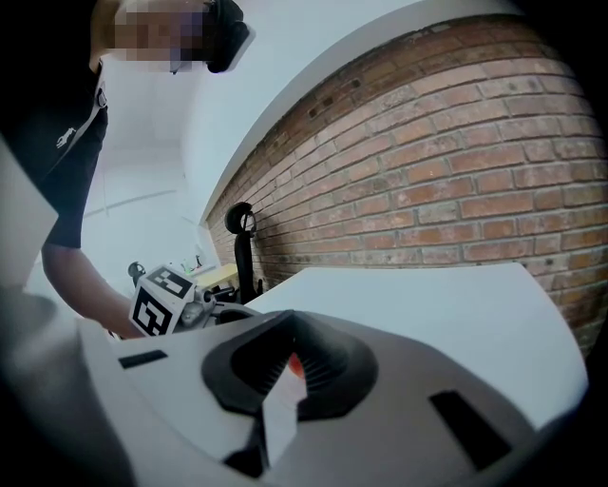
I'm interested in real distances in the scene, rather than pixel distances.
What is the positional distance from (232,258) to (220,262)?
0.639 m

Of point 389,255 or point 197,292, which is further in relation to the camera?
point 389,255

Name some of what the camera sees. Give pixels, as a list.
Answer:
- apple (296,366)

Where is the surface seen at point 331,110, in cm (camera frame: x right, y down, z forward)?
(9.3, -45.2, 38.6)

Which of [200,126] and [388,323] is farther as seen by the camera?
[200,126]

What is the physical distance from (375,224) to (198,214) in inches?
78.17

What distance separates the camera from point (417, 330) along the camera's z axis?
18.7 cm

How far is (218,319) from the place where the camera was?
17.6 cm

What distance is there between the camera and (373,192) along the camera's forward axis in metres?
0.399

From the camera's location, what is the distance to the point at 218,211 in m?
1.402

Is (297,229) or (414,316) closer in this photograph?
(414,316)

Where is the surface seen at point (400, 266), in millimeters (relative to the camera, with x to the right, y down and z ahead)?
(306, 76, 402)

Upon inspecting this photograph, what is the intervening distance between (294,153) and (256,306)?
23.92 inches

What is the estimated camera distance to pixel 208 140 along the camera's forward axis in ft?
2.629

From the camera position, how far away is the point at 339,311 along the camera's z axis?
0.323 meters

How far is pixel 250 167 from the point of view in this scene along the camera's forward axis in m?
0.781

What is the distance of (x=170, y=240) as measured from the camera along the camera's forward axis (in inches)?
62.02

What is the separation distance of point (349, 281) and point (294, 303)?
19.0cm
